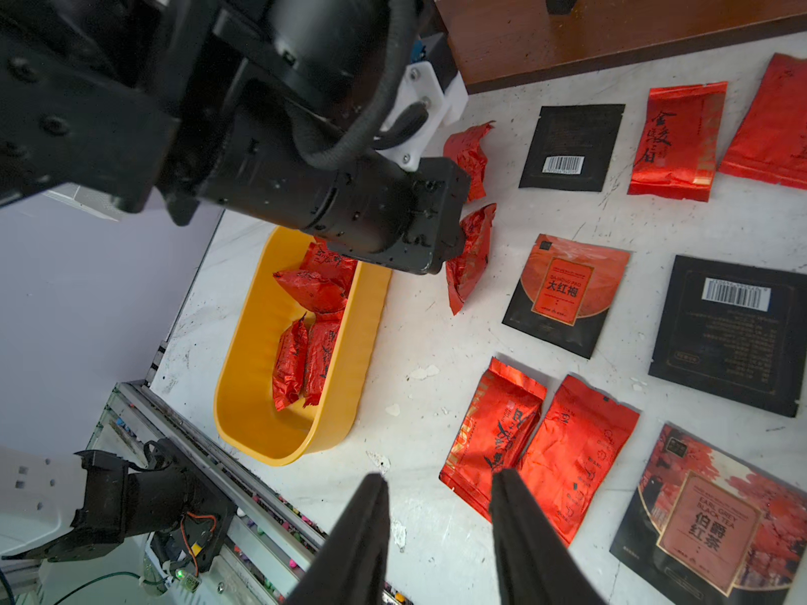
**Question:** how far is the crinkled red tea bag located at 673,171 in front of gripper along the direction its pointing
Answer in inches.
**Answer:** Looks like 8.5in.

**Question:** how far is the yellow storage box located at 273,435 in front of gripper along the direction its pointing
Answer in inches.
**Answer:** Looks like 8.0in.

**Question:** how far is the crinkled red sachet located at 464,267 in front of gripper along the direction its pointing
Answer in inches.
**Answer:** Looks like 9.1in.

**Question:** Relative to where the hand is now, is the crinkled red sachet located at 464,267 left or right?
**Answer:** Easy: right.

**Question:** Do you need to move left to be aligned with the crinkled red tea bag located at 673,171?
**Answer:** no

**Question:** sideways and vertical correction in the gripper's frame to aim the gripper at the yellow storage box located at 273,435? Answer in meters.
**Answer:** Move 0.180m left and 0.204m down.

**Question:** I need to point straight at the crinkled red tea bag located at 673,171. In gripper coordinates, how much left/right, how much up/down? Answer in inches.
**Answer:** You'd move 7.1in right and 2.0in up.

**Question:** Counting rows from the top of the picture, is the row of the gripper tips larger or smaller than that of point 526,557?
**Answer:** The row number is smaller for the gripper tips.

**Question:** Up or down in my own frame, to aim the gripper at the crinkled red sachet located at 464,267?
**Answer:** Move the gripper down.

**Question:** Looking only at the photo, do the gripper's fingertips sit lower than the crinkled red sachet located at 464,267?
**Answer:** Yes.

